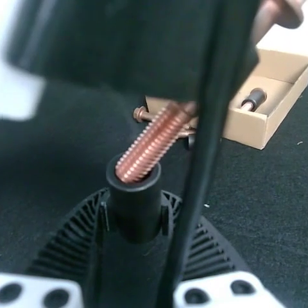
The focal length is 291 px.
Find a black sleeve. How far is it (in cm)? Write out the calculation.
Pixel: (133, 215)
Endpoints: (110, 198), (160, 198)
Span in the image = 160 - 110 = 50 px
True span ≈ 1.8 cm
Distance = focal length · true span / span in the image = 291 · 1.8 / 50 = 10.5 cm
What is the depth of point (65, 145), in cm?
34.5
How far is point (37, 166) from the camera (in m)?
0.321
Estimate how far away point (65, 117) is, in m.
0.398
